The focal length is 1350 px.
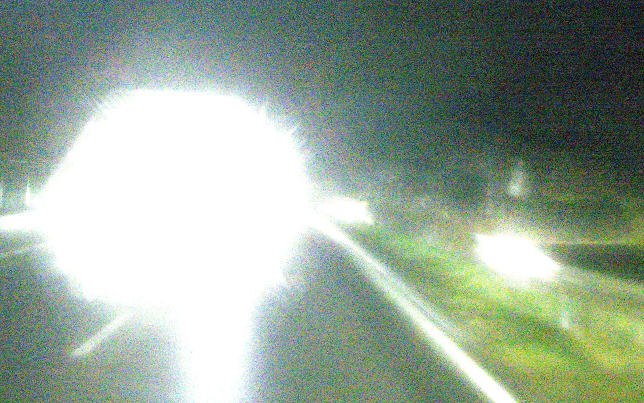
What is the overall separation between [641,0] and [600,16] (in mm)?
3596

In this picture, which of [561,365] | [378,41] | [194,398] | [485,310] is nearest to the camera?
[194,398]

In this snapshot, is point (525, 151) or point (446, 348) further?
point (525, 151)

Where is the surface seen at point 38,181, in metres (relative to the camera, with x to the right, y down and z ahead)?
(-8.13, -0.59, 38.92)

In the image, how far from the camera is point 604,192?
17.3 m

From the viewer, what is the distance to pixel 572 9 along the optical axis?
3405cm

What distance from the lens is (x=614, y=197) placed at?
56.9 ft

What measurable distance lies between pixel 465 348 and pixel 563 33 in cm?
2407

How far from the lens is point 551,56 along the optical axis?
38.2m

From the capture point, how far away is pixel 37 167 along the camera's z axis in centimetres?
3887

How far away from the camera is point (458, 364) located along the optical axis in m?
11.8

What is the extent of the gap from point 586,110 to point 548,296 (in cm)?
1073

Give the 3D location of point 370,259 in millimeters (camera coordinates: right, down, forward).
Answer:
(977, 1148, 27213)

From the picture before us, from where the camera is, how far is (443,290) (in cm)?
1812

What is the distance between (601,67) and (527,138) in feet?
40.4

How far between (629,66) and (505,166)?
12408 millimetres

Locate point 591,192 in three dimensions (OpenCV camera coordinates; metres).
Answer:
(3.44, -0.11, 17.32)

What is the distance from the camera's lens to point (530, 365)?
36.6 ft

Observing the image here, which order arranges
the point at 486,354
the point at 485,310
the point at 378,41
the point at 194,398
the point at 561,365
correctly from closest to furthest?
1. the point at 194,398
2. the point at 561,365
3. the point at 486,354
4. the point at 485,310
5. the point at 378,41

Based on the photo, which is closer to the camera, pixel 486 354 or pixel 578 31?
pixel 486 354

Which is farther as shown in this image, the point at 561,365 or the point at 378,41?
the point at 378,41

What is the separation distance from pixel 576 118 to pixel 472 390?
1661cm

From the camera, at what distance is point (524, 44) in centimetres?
4050
